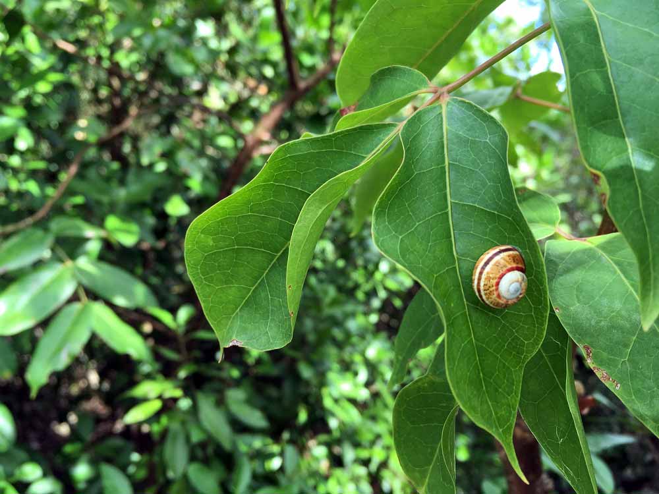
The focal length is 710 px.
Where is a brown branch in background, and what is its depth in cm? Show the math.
Pixel: (270, 125)
Edges: (217, 199), (335, 53)
Apparent size = sqrt((335 - 217)**2 + (199 - 53)**2) = 188 px
True size ~ 14.8 cm
Depth = focal length * true size / apparent size = 710 * 14.8 / 188 = 55.9 cm
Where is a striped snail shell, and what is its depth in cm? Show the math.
Pixel: (500, 276)
Edges: (495, 307), (505, 245)
Apparent size = sqrt((505 - 495)**2 + (307 - 245)**2) = 63 px
True size ~ 1.9 cm
Depth = focal length * true size / apparent size = 710 * 1.9 / 63 = 21.4 cm
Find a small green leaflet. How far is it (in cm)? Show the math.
Pixel: (449, 248)
Edges: (433, 106), (520, 475)
Apparent size = sqrt((520 - 433)**2 + (475 - 106)**2) = 379 px
True size ~ 11.5 cm
Depth = focal length * true size / apparent size = 710 * 11.5 / 379 = 21.5 cm
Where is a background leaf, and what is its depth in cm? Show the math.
Pixel: (59, 344)
Edges: (30, 394), (88, 303)
Apparent size = sqrt((88 - 30)**2 + (394 - 303)**2) = 108 px
True size ~ 6.5 cm
Depth = focal length * true size / apparent size = 710 * 6.5 / 108 = 42.7 cm
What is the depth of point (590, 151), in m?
0.196
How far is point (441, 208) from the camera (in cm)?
21.9
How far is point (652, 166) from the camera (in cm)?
19.3
